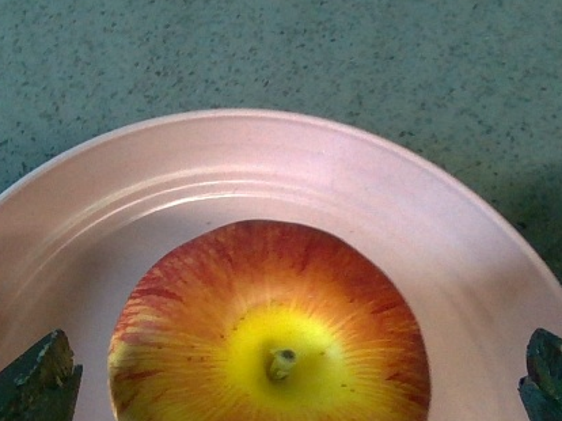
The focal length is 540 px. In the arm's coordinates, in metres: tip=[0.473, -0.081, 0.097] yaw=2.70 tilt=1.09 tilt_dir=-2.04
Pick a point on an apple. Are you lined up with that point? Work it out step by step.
Apple: pixel (270, 378)
Spot straight below the gripper: (285, 343)
Gap right in the picture ≈ -0.003 m
Gap up in the picture ≈ -0.007 m
Picture right, in the arm's axes = (cos(yaw), sin(yaw)) = (cos(2.70), sin(2.70)) = (-0.904, 0.427)
Picture up, in the arm's axes = (-sin(yaw), cos(yaw)) = (-0.427, -0.904)
Move = gap right · picture right + gap up · picture up = -0.003 · (-0.904, 0.427) + (-0.007) · (-0.427, -0.904) = (0.006, 0.005) m
New position = tip + move = (0.473, -0.081) + (0.006, 0.005) = (0.479, -0.076) m
Distance to move = √(0.006² + 0.005²) = 0.008 m
Lined up (within 0.02 m)? 0.008 < 0.02, so yes
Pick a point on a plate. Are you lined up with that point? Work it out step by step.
Plate: pixel (147, 182)
Spot straight below the gripper: (285, 343)
Gap right in the picture ≈ -0.037 m
Gap up in the picture ≈ 0.070 m
Picture right, in the arm's axes = (cos(yaw), sin(yaw)) = (cos(2.70), sin(2.70)) = (-0.904, 0.427)
Picture up, in the arm's axes = (-sin(yaw), cos(yaw)) = (-0.427, -0.904)
Move = gap right · picture right + gap up · picture up = -0.037 · (-0.904, 0.427) + 0.070 · (-0.427, -0.904) = (0.004, -0.079) m
New position = tip + move = (0.473, -0.081) + (0.004, -0.079) = (0.477, -0.160) m
Distance to move = √(0.004² + (-0.079)²) = 0.079 m
Lined up (within 0.02 m)? 0.079 ≥ 0.02, so no
